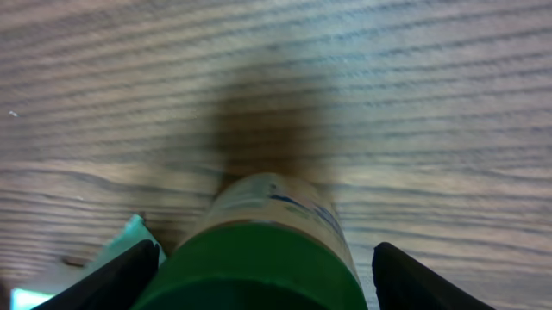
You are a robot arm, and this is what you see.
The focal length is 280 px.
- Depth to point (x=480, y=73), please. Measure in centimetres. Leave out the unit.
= 12.3
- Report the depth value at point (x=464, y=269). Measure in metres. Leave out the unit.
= 0.140
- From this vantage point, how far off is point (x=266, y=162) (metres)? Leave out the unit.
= 0.138
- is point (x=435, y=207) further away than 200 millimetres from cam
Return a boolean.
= False
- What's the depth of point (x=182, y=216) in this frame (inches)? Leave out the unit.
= 5.8
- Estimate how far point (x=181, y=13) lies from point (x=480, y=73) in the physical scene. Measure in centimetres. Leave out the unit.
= 13.8
